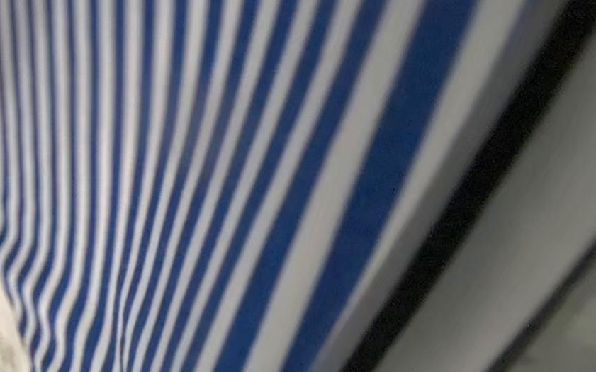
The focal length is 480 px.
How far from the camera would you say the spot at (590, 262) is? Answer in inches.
3.1
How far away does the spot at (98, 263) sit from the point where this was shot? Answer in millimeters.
126
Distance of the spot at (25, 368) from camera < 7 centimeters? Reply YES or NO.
NO
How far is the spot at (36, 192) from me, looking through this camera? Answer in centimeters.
13.5
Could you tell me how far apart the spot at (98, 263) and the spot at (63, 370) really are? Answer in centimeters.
4.5
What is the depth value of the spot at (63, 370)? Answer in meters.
0.141
